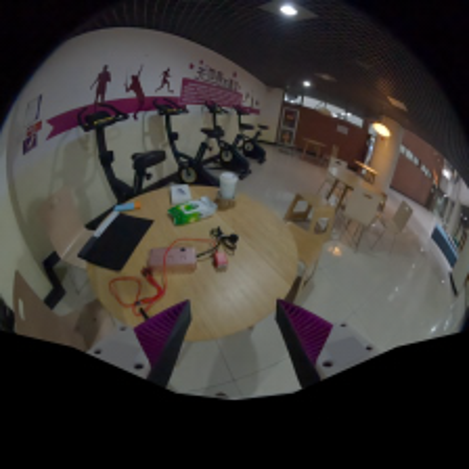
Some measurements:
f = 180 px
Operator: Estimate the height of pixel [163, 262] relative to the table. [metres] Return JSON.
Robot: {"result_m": 0.031}
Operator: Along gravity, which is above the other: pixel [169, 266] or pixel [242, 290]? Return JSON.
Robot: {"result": "pixel [169, 266]"}
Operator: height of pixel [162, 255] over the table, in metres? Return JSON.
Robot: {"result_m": 0.031}
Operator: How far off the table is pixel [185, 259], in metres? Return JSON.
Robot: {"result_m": 0.031}
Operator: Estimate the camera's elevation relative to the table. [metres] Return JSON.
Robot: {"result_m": 0.480}
